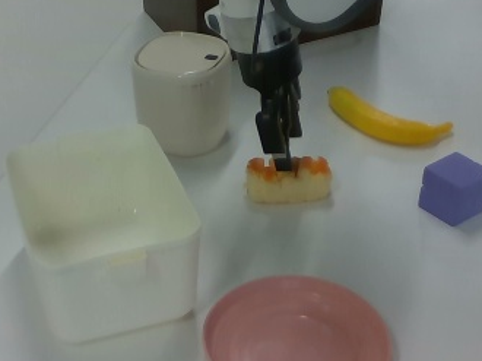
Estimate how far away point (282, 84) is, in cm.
106.5
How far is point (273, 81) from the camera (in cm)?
106.2
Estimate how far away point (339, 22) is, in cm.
91.3
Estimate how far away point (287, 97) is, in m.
1.092
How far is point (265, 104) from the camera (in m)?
1.082
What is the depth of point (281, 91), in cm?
108.9
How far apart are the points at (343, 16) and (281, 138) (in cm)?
21.0
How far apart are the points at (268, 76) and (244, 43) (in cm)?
5.4
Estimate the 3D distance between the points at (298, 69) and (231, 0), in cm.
12.7
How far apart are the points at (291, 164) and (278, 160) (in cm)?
2.0
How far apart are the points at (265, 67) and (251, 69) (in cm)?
1.7
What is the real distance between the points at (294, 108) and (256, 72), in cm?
12.4
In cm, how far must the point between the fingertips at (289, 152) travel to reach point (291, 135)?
3.5
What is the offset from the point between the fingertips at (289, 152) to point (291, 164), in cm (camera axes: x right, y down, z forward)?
-0.5, 1.6, -3.9
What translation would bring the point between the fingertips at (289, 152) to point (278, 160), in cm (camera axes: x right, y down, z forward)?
-2.3, 1.1, -4.6
